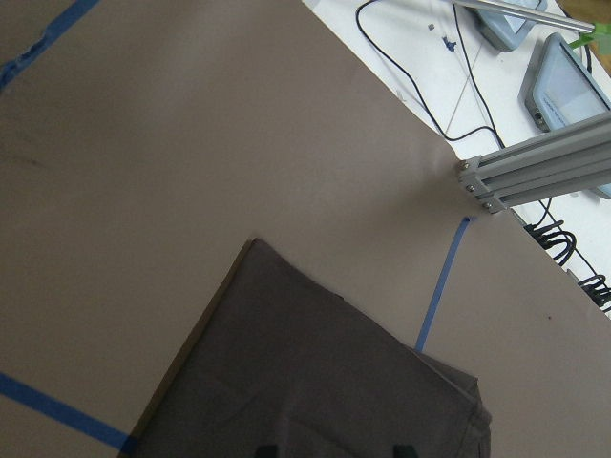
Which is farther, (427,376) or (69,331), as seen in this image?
(427,376)

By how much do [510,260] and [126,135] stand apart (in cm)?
44.5

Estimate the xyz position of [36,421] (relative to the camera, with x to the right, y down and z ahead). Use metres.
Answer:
(-0.158, 0.111, 0.259)

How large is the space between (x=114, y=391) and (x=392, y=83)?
0.53 metres

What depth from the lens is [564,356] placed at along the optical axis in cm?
56.2

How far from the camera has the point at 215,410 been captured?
0.32m

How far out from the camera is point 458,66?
2.380 feet

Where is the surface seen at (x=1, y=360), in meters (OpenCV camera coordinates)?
(-0.176, 0.074, 0.255)

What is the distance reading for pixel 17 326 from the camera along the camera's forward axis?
0.861 ft

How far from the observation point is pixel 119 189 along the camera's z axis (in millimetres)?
308

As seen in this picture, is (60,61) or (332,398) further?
(332,398)

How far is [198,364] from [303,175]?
0.18 metres

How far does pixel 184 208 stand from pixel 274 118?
117mm

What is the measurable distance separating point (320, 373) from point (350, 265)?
0.10m

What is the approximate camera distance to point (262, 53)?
15.43 inches

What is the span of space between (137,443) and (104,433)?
2.2 centimetres

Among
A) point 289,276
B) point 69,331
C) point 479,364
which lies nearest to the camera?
point 69,331

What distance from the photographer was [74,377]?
10.76 inches

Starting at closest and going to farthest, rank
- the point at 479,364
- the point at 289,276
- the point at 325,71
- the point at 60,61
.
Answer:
the point at 60,61 → the point at 289,276 → the point at 325,71 → the point at 479,364

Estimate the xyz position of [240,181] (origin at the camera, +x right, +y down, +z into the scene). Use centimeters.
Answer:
(-5.3, -4.0, 35.9)

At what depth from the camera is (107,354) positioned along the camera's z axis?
28.5 centimetres

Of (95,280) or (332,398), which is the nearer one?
(95,280)

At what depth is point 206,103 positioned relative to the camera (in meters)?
0.35
